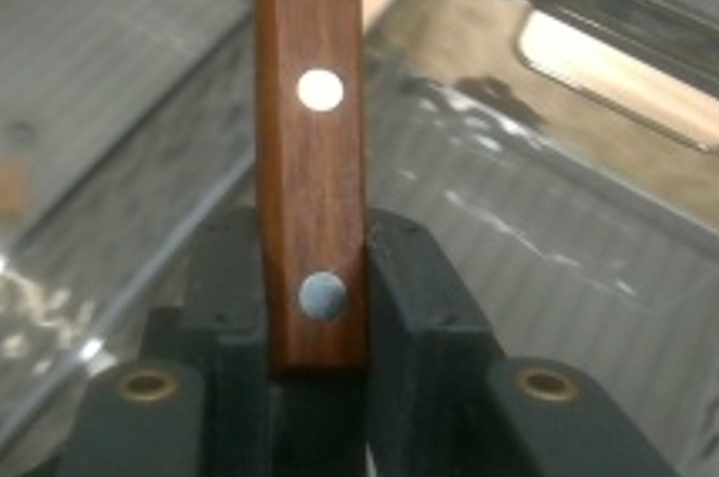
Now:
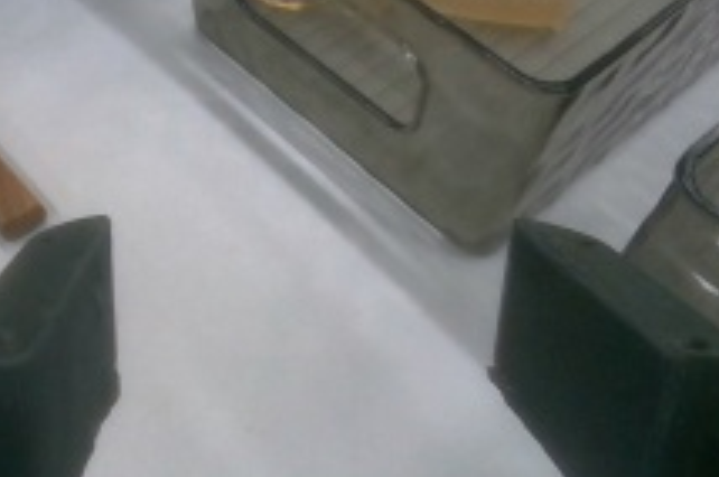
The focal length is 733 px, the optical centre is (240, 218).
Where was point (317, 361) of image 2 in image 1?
out of view
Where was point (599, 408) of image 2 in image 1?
on the gripper
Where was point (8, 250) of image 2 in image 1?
out of view
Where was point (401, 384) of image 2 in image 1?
out of view
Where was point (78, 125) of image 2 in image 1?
out of view
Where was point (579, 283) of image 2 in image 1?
on the gripper
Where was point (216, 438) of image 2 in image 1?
out of view
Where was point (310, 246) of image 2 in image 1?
out of view
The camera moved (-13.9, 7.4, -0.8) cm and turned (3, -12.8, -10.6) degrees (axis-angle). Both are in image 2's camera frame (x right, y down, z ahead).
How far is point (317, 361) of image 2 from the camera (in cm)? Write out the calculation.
Same point in image 1: out of view, so can't triangulate
Depth by eye ≈ 21.4 cm
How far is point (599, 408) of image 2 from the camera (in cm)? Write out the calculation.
Same point in image 1: it moves with the camera, so can't triangulate
Depth by eye ≈ 7.5 cm
